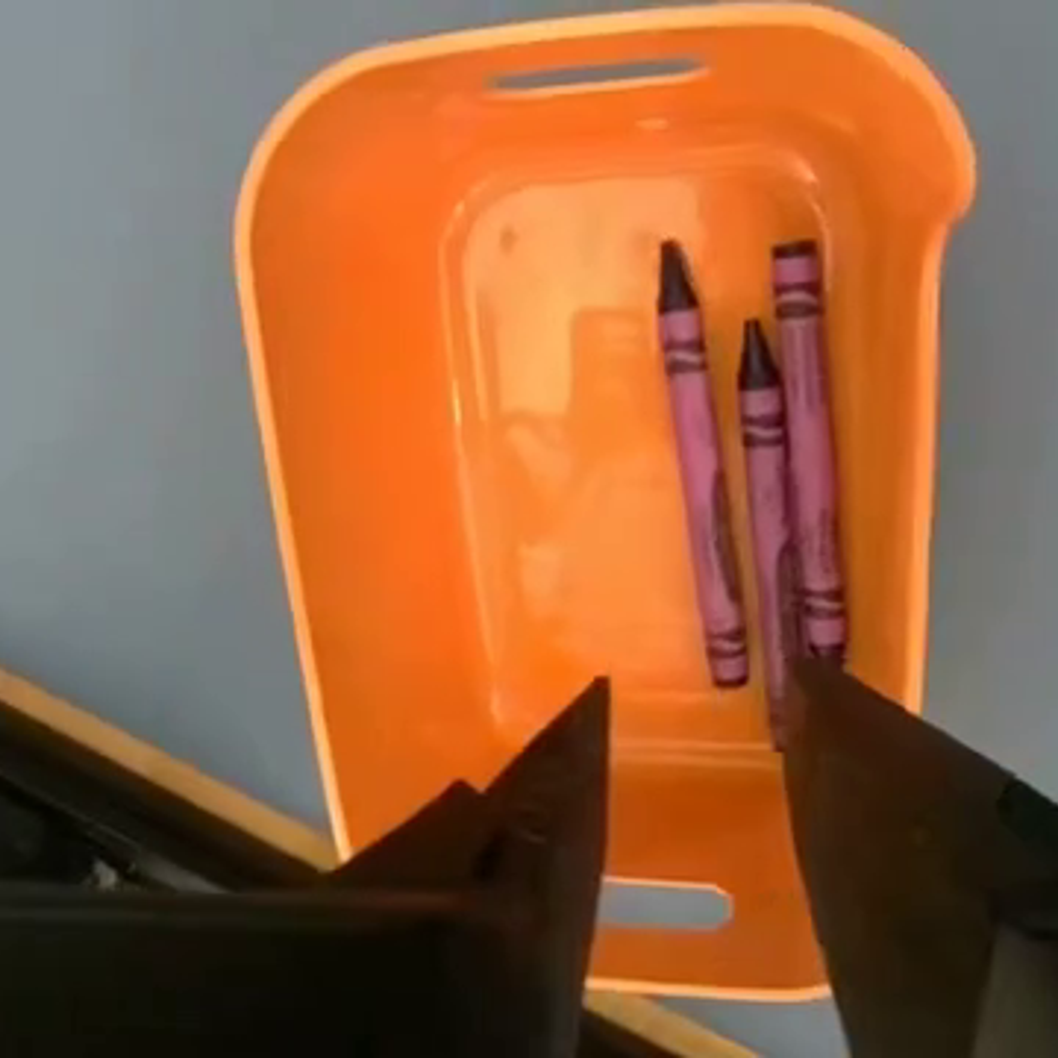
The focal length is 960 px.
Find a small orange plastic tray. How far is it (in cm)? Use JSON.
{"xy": [371, 530], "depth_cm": 17.6}
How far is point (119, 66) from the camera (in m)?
0.196
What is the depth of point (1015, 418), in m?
0.187
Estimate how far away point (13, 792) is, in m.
0.236
